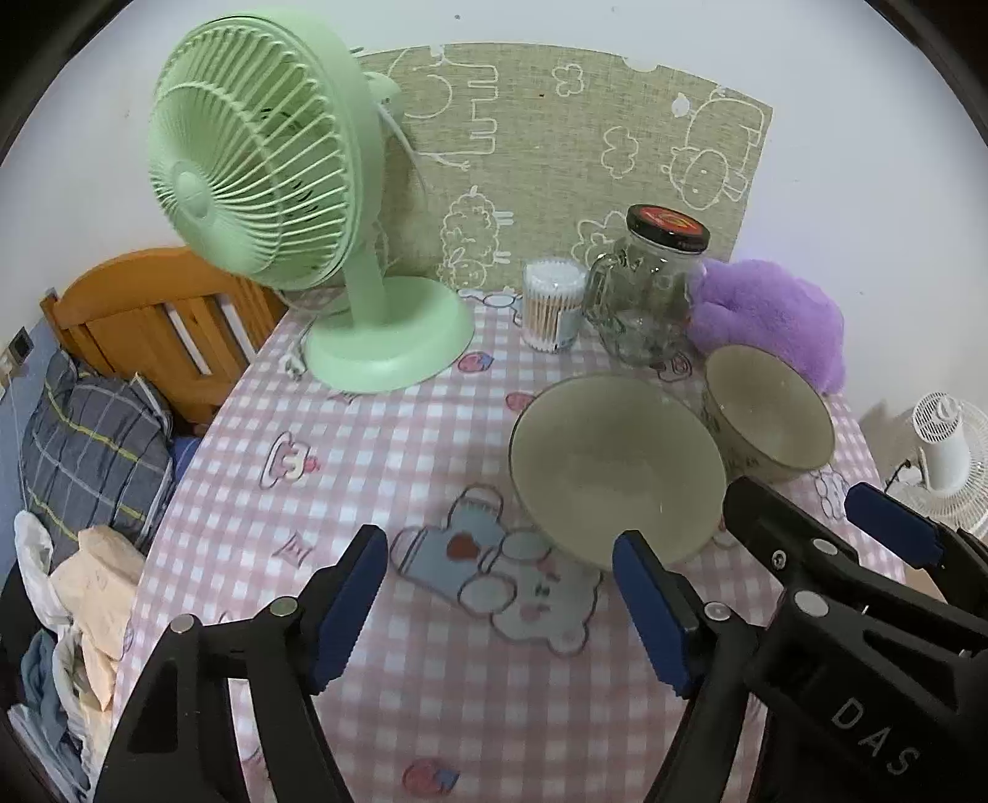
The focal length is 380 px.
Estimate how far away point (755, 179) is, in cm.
25.3
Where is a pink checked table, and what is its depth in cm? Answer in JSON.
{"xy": [383, 470], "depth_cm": 26.9}
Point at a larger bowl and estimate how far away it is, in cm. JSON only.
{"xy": [618, 470], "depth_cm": 23.9}
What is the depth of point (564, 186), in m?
0.312
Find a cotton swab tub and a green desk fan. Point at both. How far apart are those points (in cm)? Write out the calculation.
Cotton swab tub: at (553, 303), depth ≈ 30.8 cm
Green desk fan: at (272, 204), depth ≈ 14.2 cm
Difference across the image ≈ 16.2 cm
Depth difference = 30.8 − 14.2 = 16.6 cm
Distance = √(difference across the image² + depth difference²) = √(16.2² + 16.6²) = 23.2 cm
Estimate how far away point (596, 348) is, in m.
0.358
